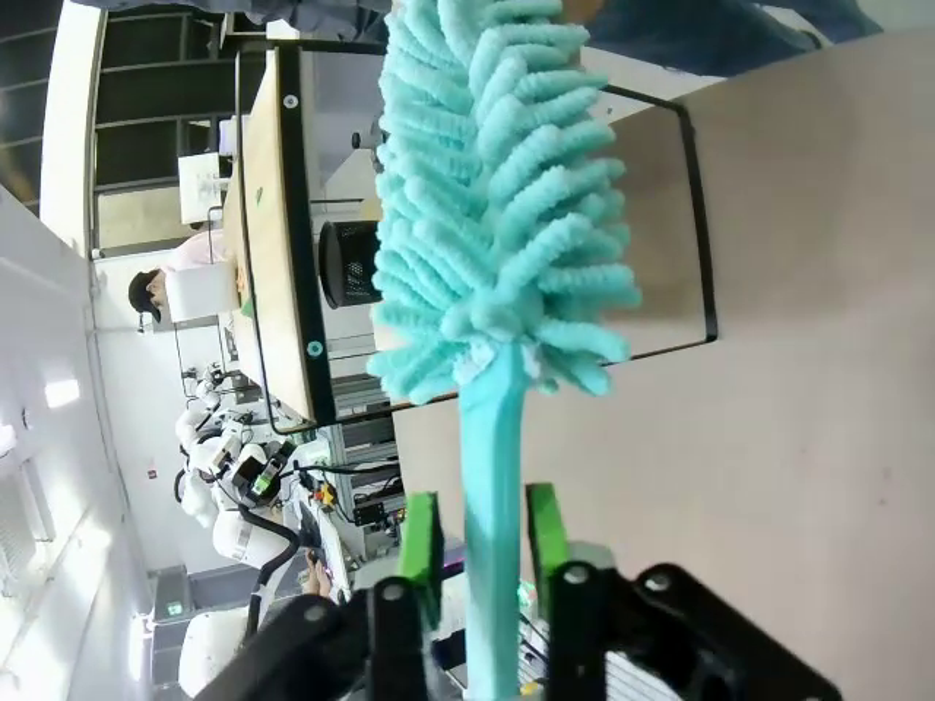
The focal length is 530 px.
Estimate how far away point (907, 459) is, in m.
0.28
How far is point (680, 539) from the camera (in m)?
0.54
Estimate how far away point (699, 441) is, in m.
0.50
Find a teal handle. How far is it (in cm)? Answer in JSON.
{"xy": [491, 397], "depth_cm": 12.3}
